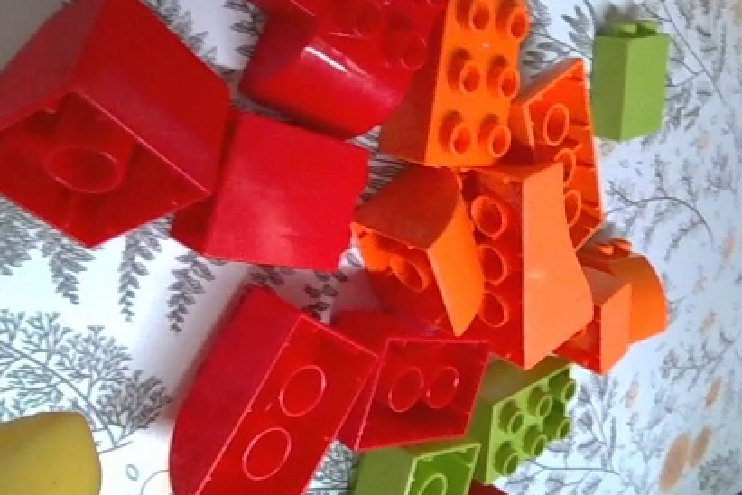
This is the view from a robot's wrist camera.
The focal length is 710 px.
- If this photo is mirrored horizontally, which side of the orange lego at (414,226) will the red lego at (269,398) be on, left or right?
- Right.
- If the picture were mirrored top-to-bottom, would the red lego at (269,398) then sit nearer the bottom edge than the orange lego at (414,226)?
- No.
- If I'm facing the camera, should I look to my left or right of the orange lego at (414,226) to find the red lego at (269,398)?
- Right.
